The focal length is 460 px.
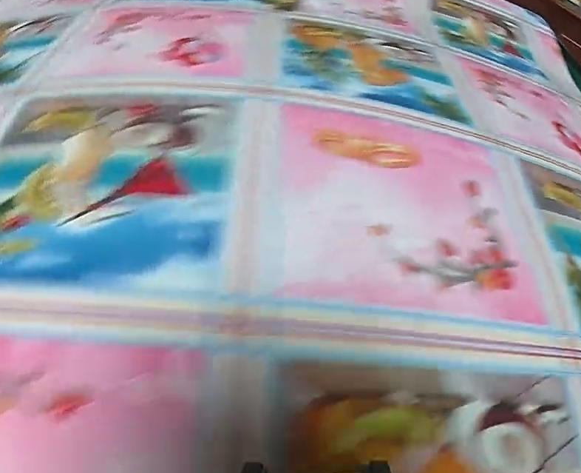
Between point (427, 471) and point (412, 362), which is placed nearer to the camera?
point (427, 471)

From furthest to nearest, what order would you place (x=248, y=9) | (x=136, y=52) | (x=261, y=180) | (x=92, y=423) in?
(x=248, y=9)
(x=136, y=52)
(x=261, y=180)
(x=92, y=423)

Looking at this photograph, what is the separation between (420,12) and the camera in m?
0.411

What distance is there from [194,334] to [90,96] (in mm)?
161

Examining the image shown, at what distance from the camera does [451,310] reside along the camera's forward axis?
168 mm

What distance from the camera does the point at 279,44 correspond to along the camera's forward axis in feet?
0.971

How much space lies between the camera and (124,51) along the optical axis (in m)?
0.266

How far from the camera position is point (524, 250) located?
20.2 cm

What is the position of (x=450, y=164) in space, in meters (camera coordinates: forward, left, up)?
(0.234, -0.084, 0.042)

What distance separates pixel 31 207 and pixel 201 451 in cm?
12.4

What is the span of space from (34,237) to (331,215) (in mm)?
120

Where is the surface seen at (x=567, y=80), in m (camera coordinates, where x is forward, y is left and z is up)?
(0.417, -0.293, 0.193)

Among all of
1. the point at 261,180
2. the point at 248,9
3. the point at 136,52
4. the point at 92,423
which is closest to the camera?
the point at 92,423

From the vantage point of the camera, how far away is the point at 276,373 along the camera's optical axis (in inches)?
5.43

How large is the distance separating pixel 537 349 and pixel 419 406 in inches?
2.59

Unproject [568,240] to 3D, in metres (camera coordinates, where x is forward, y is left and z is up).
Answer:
(0.218, -0.151, 0.007)

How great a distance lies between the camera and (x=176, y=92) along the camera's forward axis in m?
0.236

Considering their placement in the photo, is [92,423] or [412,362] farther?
[412,362]

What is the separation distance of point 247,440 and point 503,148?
234mm

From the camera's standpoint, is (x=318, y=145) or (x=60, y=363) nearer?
(x=60, y=363)

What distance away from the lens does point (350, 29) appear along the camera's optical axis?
0.343 metres

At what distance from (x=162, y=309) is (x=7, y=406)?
0.200 ft

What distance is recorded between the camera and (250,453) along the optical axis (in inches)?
4.69
